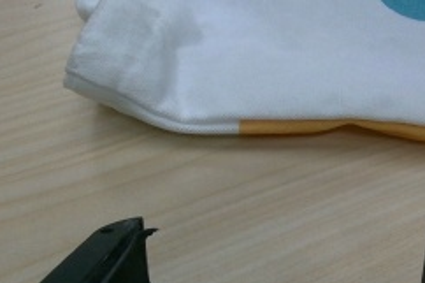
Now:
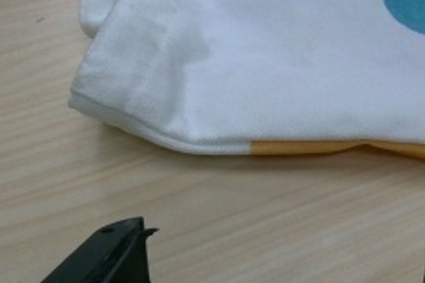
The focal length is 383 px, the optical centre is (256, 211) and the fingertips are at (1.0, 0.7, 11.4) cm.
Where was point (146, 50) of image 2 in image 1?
[139, 32]
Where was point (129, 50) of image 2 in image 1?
[122, 31]
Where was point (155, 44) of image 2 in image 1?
[148, 27]
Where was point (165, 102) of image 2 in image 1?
[157, 83]
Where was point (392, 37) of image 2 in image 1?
[380, 22]
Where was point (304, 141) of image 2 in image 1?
[291, 120]
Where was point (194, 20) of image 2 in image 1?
[187, 5]
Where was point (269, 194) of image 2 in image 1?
[257, 171]
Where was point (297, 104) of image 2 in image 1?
[285, 85]
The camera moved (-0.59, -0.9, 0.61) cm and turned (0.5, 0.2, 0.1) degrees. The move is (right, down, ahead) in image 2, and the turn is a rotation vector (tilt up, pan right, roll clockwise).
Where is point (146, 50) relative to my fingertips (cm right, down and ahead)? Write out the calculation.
Same point in image 1: (139, 32)
Lens distortion: small
With the camera's turn undone = (139, 32) rotated by (-0.5, -0.2, -0.1) degrees = (138, 36)
Parallax in y = 36 - 50 = -14 px
Pixels from centre = 36 - 211 = -175 px
Depth = (focal length · move down - pixels from centre · move ahead) / parallax = (383 · (-0.9) - (-175) · 0.61) / (-14) = (-344.7 - (-106.75)) / (-14) = -237.95 / (-14) = 17.0 cm
Right of the camera = (x - centre x) · depth / focal length = (146 - 256) · 17.0 / 383 = -4.9 cm
Down from the camera = (y - centre y) · depth / focal length = (50 - 211) · 17.0 / 383 = -7.1 cm
From the fingertips = (right, down, depth) - fingertips = (-4.9, -7.1, 17.0) - (1.0, 0.7, 11.4) = (-5.9, -7.8, 5.6) cm
Would closing now pinch that exact spot? no
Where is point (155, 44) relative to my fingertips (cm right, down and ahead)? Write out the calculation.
Same point in image 1: (148, 27)
Lens distortion: small
With the camera's turn undone = (148, 27) rotated by (-0.5, -0.2, -0.1) degrees = (147, 31)
Parallax in y = 31 - 44 = -13 px
Pixels from centre = 31 - 211 = -180 px
Depth = (focal length · move down - pixels from centre · move ahead) / parallax = (383 · (-0.9) - (-180) · 0.61) / (-13) = (-344.7 - (-109.8)) / (-13) = -234.9 / (-13) = 18.1 cm
Right of the camera = (x - centre x) · depth / focal length = (155 - 256) · 18.1 / 383 = -4.8 cm
Down from the camera = (y - centre y) · depth / focal length = (44 - 211) · 18.1 / 383 = -7.9 cm
From the fingertips = (right, down, depth) - fingertips = (-4.8, -7.9, 18.1) - (1.0, 0.7, 11.4) = (-5.8, -8.6, 6.7) cm
Would closing now pinch that exact spot? no
